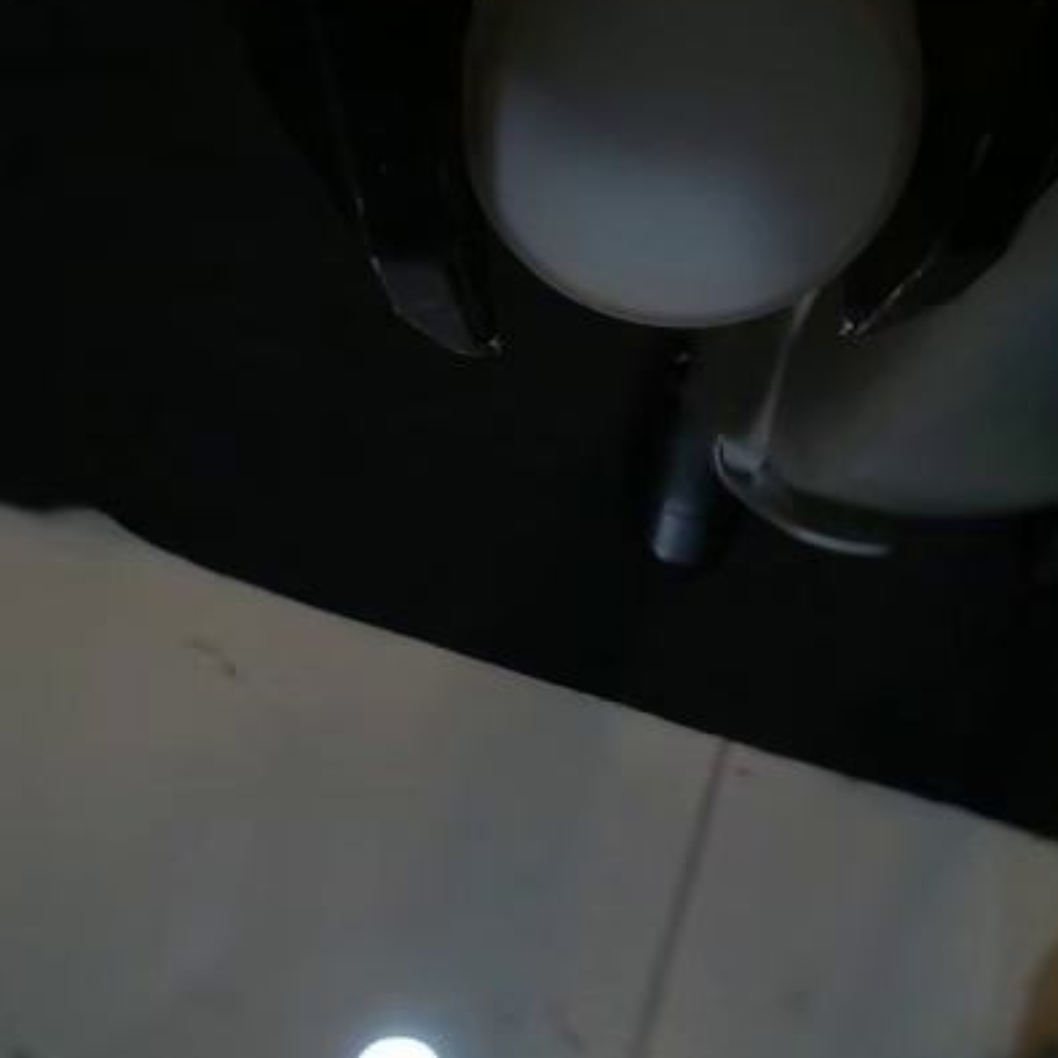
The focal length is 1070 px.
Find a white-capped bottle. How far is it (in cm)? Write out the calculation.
Position in the image: (692, 89)
Endpoints: (467, 58), (917, 58)
Span in pixels = 917 - 467 = 450 px
Real span ~ 3.3 cm
Depth = focal length * real span / span in pixels = 1070 * 3.3 / 450 = 7.8 cm
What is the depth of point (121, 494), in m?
0.549
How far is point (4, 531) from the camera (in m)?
0.538
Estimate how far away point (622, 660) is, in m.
0.579
